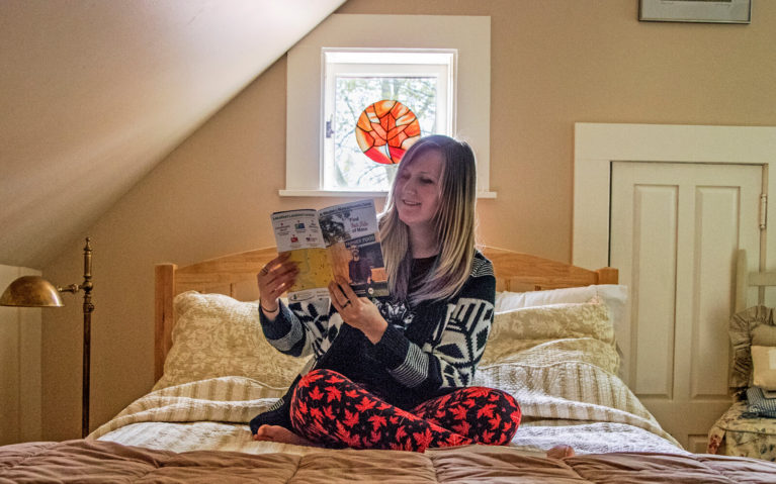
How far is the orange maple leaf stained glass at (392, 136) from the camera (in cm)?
285.9
